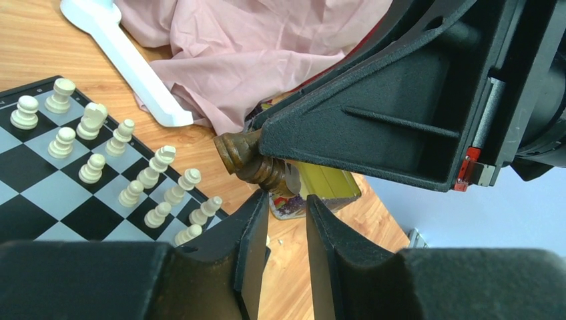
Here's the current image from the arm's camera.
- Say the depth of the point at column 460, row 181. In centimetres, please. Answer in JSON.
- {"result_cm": 12.2}
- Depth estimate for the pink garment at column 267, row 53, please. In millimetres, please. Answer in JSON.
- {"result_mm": 403}
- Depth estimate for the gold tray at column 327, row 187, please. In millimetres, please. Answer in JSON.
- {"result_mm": 526}
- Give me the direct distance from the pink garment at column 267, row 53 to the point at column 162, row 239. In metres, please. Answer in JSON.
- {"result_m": 0.279}
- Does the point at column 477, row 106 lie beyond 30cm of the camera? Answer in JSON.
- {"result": false}
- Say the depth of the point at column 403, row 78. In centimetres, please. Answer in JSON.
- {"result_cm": 11.6}
